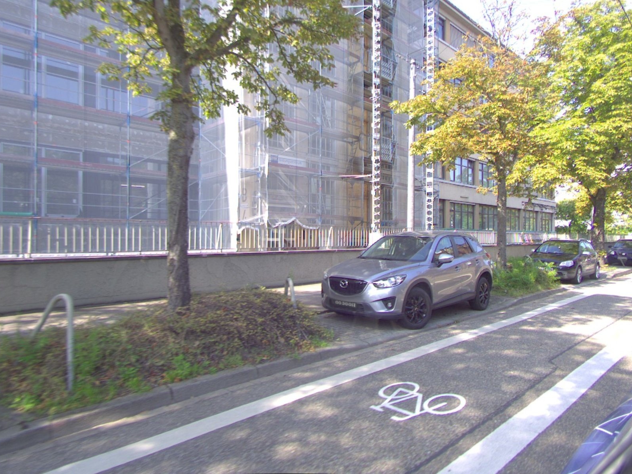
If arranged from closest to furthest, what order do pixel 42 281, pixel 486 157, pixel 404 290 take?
pixel 404 290, pixel 42 281, pixel 486 157

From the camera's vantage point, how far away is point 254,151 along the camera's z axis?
1650 cm

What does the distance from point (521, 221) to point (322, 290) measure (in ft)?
154

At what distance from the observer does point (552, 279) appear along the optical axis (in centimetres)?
1202

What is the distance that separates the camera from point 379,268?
6.74m

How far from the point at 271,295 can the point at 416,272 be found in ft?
12.3

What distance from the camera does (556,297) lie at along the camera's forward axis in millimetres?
10225

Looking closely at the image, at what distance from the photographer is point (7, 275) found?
6636 mm

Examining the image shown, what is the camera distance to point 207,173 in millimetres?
16557

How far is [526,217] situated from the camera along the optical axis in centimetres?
4911

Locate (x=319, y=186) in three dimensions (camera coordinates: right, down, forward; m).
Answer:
(0.16, -2.25, 18.13)

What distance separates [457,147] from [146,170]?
38.8 feet

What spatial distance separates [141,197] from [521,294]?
44.4ft

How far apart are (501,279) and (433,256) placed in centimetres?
350

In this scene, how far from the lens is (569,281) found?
14.2 metres

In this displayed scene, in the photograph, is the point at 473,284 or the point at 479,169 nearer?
the point at 473,284

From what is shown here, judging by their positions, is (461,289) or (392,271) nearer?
(392,271)

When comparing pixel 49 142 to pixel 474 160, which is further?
pixel 474 160

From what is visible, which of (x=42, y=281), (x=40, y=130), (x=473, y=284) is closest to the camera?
(x=42, y=281)

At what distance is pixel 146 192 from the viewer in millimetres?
15481

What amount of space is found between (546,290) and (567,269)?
360 centimetres

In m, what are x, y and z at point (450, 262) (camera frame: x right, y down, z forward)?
(2.56, 0.46, 7.64)

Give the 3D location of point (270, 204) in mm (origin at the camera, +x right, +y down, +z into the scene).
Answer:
(-1906, -1315, 16242)
